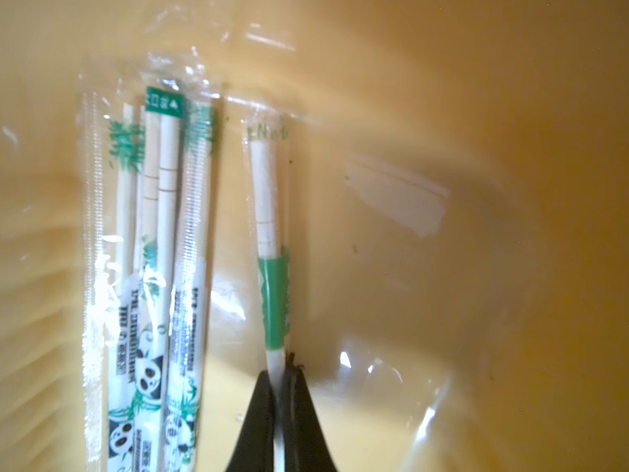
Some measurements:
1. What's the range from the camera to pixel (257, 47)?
7.2 cm
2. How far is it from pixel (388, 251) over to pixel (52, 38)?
11.2 cm
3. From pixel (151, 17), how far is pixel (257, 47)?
3.0 cm
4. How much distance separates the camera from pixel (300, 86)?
7.4 cm
